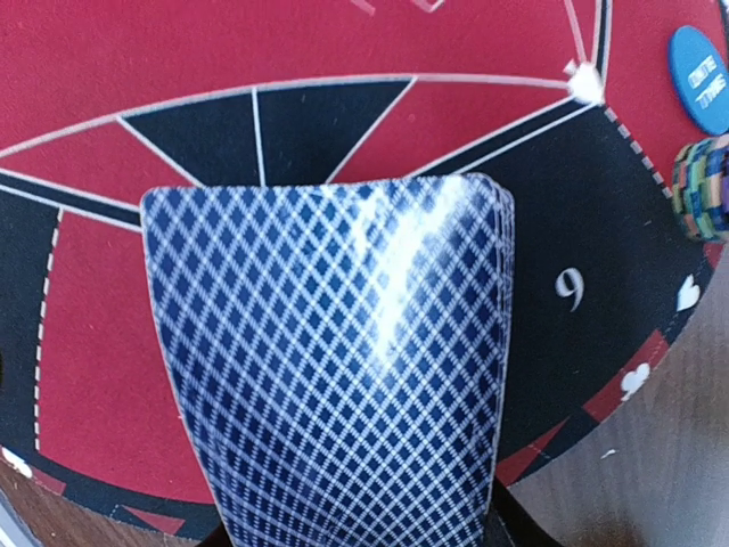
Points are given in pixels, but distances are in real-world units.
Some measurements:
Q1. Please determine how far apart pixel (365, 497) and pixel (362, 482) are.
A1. About 0.4 cm.

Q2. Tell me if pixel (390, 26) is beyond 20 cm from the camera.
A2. No.

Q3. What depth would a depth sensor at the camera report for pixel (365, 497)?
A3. About 6.3 cm.

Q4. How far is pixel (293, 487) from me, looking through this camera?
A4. About 6.2 cm.

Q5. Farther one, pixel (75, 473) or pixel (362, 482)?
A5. Pixel (75, 473).

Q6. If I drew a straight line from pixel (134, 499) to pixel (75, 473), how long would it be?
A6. About 2.4 cm.

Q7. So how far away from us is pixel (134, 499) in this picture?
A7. About 9.9 cm.

